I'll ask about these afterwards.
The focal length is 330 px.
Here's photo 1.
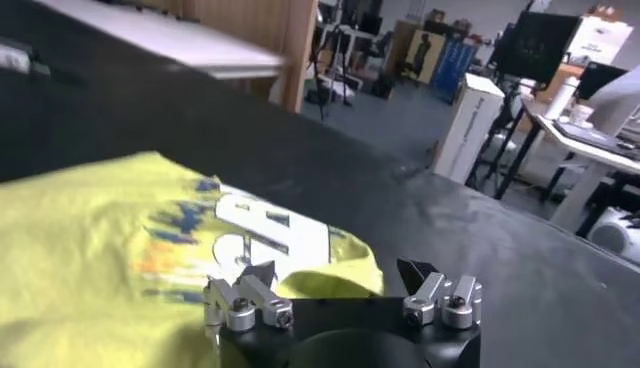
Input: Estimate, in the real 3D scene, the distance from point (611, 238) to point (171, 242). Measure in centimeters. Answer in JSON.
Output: {"value_cm": 270.4}
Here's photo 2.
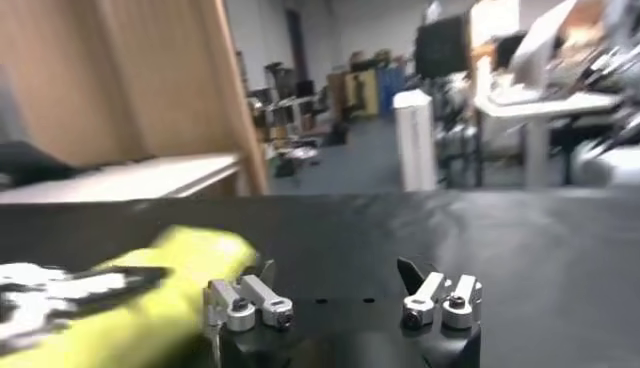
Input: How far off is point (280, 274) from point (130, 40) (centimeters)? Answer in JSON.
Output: {"value_cm": 148.3}
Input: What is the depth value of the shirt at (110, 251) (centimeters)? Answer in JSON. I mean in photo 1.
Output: {"value_cm": 20.0}
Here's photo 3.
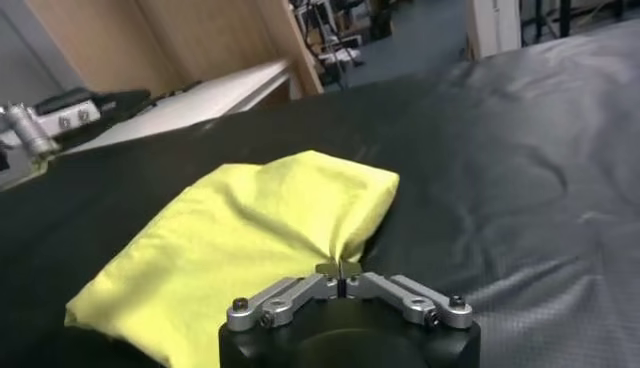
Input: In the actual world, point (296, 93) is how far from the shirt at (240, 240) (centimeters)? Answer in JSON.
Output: {"value_cm": 113.3}
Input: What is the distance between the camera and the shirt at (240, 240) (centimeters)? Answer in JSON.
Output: {"value_cm": 26.2}
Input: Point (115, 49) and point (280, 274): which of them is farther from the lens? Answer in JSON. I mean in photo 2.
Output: {"value": "point (115, 49)"}
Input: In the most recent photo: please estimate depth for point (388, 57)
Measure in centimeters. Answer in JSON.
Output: {"value_cm": 378.1}
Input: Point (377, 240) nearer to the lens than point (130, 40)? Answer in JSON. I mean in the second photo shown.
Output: {"value": true}
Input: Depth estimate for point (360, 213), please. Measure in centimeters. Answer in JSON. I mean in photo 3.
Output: {"value_cm": 26.3}
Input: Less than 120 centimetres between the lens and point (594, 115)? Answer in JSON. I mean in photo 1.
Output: {"value": false}
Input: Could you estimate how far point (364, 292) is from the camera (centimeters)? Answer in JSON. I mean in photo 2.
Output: {"value_cm": 36.7}
